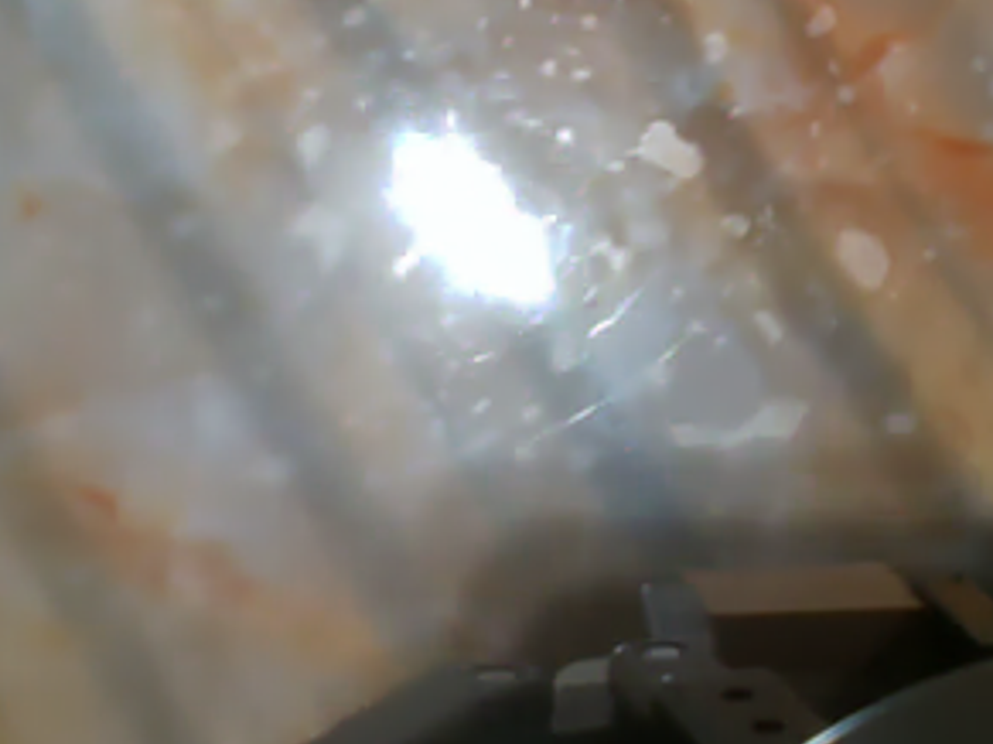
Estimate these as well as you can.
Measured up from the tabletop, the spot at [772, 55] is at 0 centimetres.
